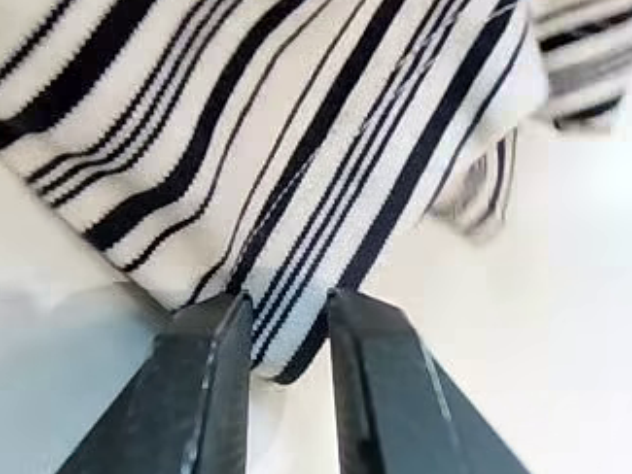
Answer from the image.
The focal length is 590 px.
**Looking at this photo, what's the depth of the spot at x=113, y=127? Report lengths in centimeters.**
8.7

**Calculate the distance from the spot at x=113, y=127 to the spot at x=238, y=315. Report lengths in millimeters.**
33

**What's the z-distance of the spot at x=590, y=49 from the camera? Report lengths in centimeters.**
14.9

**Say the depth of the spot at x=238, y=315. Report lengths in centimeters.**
8.6

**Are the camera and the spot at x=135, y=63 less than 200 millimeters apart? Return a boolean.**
True

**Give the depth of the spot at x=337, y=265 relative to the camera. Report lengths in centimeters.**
10.8

